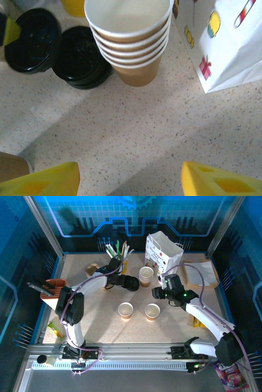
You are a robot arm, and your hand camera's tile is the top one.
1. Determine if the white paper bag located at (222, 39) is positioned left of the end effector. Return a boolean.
False
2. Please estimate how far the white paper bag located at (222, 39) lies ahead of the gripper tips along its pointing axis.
About 14 centimetres
